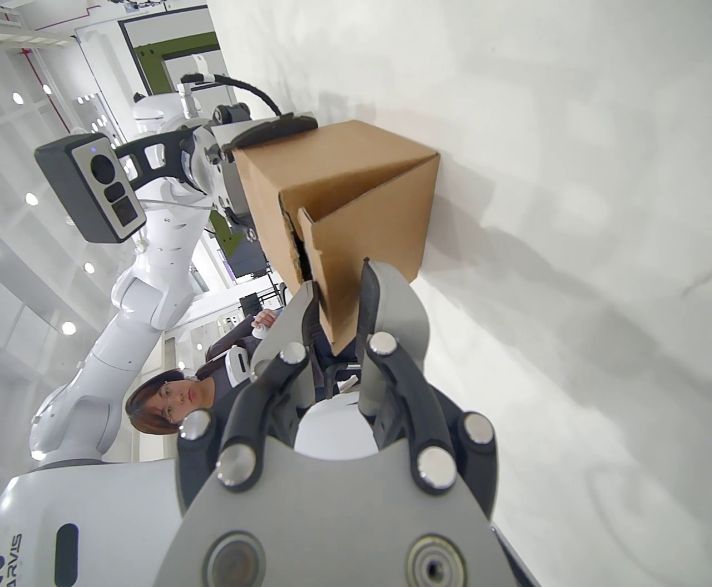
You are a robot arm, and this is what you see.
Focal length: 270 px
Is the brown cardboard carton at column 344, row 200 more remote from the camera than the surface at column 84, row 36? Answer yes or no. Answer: No
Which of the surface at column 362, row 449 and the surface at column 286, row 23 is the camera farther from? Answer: The surface at column 362, row 449
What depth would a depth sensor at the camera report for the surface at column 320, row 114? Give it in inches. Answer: 8.5 inches
